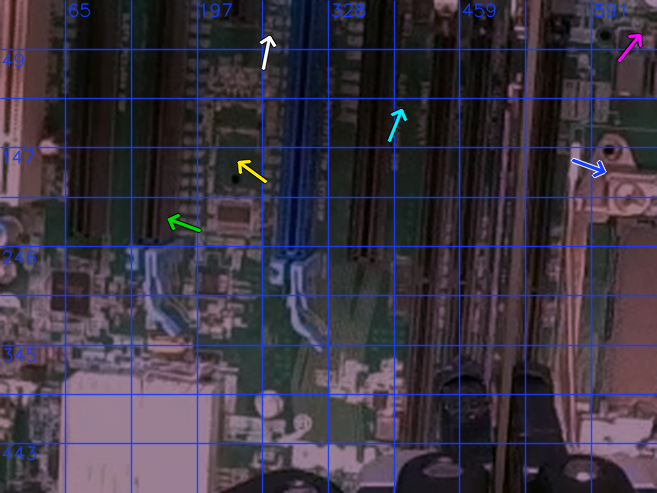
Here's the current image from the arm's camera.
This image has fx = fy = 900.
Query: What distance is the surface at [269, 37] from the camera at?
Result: 0.255 meters
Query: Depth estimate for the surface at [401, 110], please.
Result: 0.252 meters
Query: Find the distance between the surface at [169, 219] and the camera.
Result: 0.265 meters
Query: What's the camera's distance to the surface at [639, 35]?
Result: 0.239 meters
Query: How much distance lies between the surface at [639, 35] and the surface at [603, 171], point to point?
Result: 0.040 meters
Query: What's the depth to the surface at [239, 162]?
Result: 0.263 meters
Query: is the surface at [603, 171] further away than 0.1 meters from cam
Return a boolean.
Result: true
